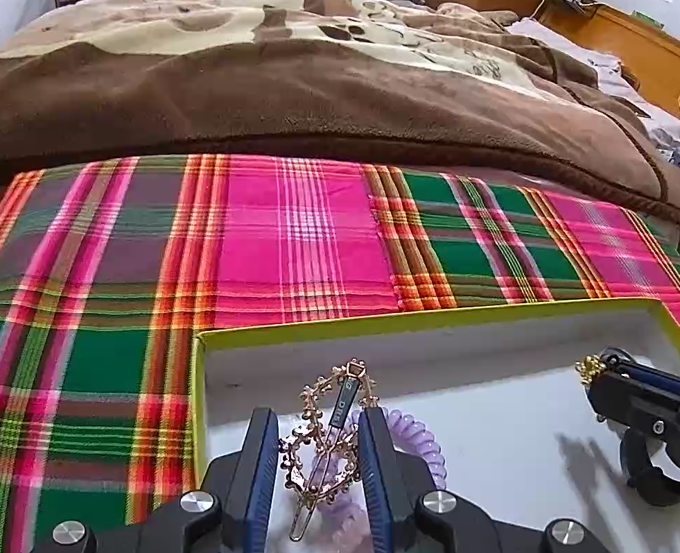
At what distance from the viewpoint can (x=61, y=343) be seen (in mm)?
163

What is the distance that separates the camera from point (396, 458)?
9.1 cm

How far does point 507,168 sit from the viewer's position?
0.640m

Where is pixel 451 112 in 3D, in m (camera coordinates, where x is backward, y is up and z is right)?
(-0.636, 0.265, 0.180)

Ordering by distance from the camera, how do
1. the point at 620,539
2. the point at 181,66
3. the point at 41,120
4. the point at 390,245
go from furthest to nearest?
the point at 181,66
the point at 41,120
the point at 390,245
the point at 620,539

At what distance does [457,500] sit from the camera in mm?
73

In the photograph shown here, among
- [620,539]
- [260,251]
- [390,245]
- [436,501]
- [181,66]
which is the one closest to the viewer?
[436,501]

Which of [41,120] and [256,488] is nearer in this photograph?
[256,488]

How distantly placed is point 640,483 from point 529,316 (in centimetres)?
10.5

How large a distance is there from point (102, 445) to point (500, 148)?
26.08 inches

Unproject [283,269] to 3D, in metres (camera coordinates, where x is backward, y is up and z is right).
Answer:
(-0.226, 0.004, -0.030)

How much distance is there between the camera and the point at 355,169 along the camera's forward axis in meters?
0.308

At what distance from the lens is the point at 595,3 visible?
4.716ft

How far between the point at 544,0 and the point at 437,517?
7.898 feet

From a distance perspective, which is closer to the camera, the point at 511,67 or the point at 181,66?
the point at 181,66

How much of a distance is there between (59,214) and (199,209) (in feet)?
0.295

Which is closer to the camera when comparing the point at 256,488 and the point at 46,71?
the point at 256,488

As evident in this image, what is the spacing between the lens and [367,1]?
1173mm

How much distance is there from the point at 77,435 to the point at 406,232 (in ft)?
0.703

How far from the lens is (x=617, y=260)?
307mm

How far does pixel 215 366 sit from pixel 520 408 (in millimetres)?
140

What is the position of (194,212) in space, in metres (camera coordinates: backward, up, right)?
(-0.246, 0.039, -0.087)

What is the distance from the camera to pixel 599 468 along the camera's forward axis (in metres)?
0.165
